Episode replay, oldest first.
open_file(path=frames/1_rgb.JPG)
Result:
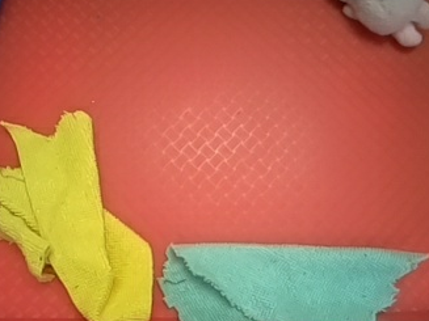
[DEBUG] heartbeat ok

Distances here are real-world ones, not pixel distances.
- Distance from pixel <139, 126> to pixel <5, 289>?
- 14.9 cm
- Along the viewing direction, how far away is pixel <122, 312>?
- 27.3 cm
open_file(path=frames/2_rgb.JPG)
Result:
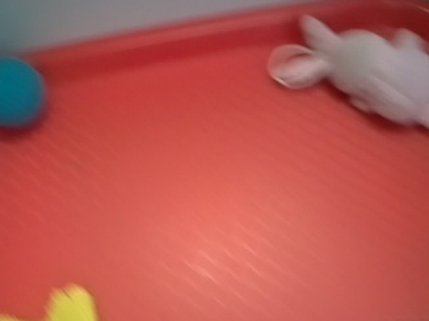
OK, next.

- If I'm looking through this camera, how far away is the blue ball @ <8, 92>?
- 27.0 cm
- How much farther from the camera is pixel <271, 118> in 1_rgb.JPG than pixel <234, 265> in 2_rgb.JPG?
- 6.8 cm
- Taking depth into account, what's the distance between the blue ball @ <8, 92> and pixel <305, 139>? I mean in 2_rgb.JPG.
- 19.1 cm
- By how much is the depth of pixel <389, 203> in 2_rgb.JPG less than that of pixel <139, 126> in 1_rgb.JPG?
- 4.2 cm
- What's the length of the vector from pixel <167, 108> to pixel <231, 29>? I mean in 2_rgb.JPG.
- 7.0 cm
